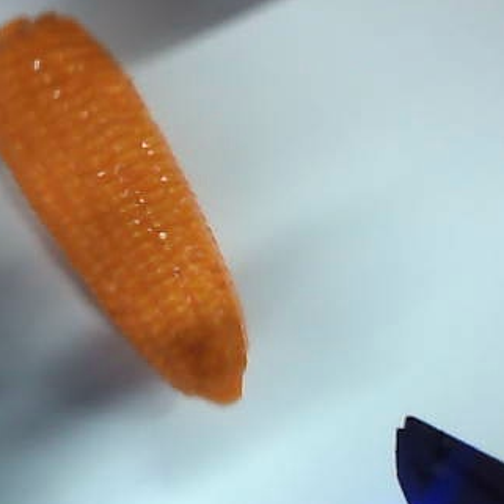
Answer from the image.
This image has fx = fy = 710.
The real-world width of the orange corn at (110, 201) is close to 45mm.
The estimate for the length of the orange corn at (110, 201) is 141mm.
